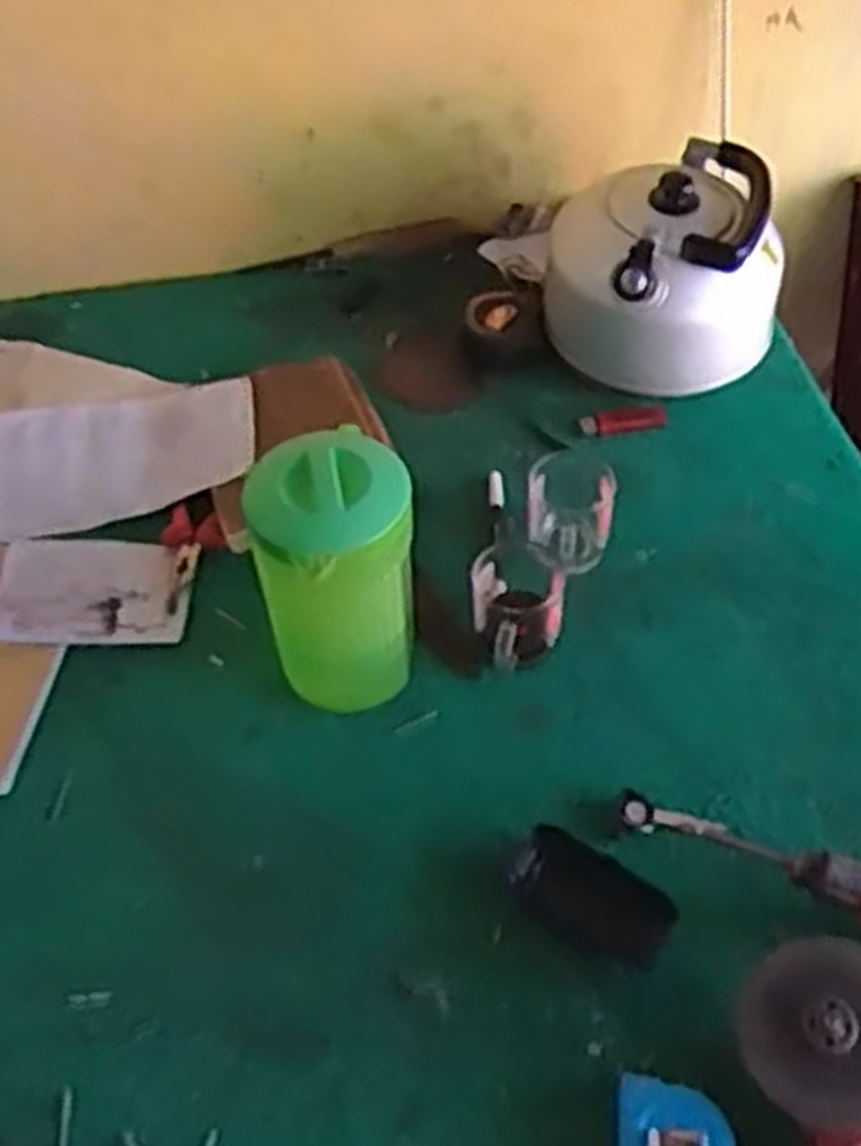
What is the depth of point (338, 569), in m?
0.765
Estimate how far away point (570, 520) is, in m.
0.910
